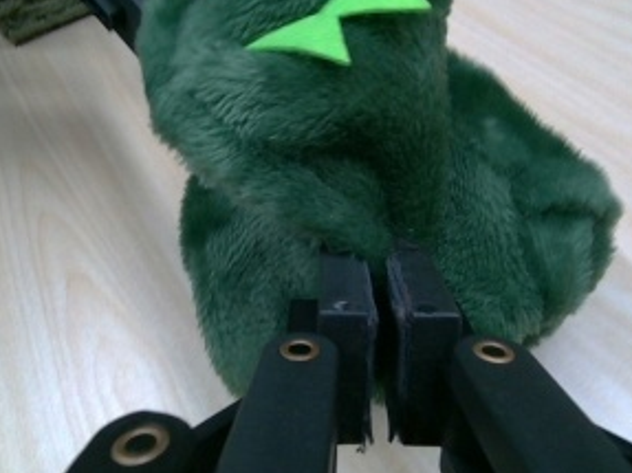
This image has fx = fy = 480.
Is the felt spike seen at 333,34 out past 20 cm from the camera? no
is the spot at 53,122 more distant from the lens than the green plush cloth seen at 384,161 yes
